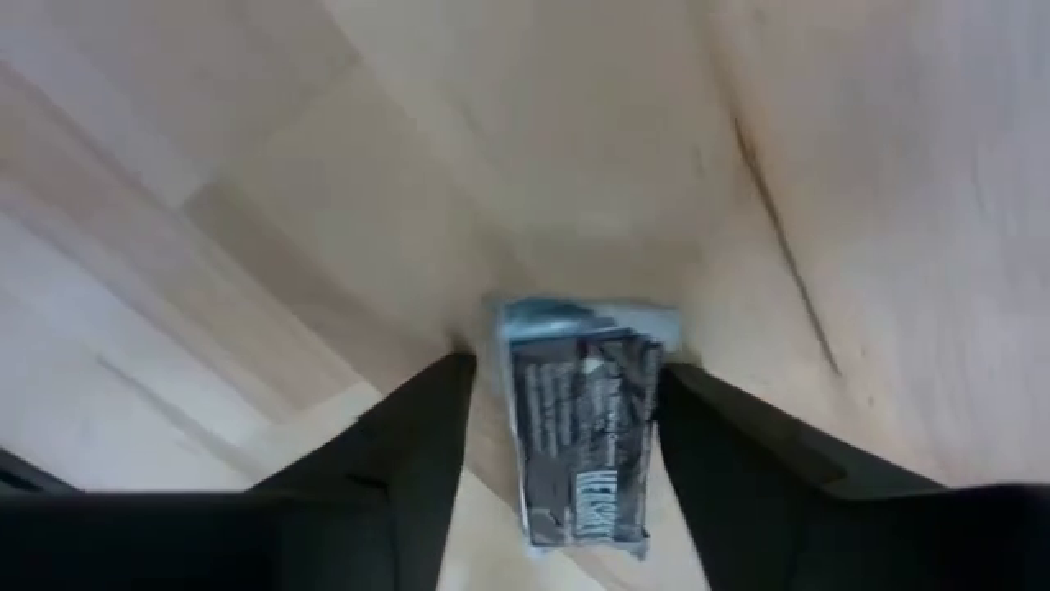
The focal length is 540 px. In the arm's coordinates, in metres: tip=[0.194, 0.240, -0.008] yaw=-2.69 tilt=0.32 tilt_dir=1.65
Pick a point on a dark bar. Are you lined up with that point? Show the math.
Dark bar: pixel (578, 421)
Spot straight below the gripper: (573, 383)
Offset right in the image ≈ 0.001 m
Offset up in the image ≈ -0.002 m
Image right, in the arm's axes = (cos(yaw), sin(yaw)) = (cos(-2.69), sin(-2.69)) = (-0.900, -0.436)
Image up, in the arm's axes = (-sin(yaw), cos(yaw)) = (0.436, -0.900)
Move = offset right × image right + offset up × image up = 0.001 × (-0.900, -0.436) + (-0.002) × (0.436, -0.900) = (-0.002, 0.001) m
New position = tip + move = (0.194, 0.240) + (-0.002, 0.001) = (0.192, 0.241) m
Length of the move = √((-0.002)² + 0.001²) = 0.002 m
Lined up (within 0.02 m)? 0.002 < 0.02, so yes
